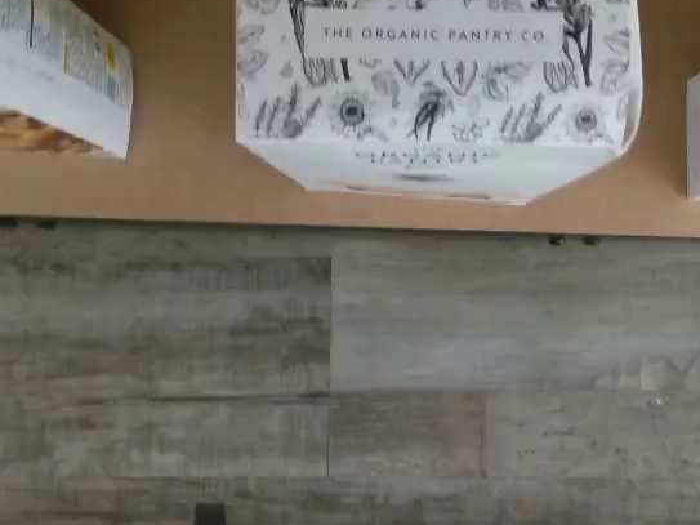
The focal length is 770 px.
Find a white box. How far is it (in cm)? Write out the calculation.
Pixel: (408, 67)
Edge pixels: (237, 56), (641, 84)
Size in pixels = √((641 − 237)² + (84 − 56)²) = 405 px
True size ≈ 12.2 cm
Distance = focal length × true size ÷ size in pixels = 770 × 12.2 ÷ 405 = 23.2 cm
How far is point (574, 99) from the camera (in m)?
0.233
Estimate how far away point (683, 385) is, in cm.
49.1
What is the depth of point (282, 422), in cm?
48.3
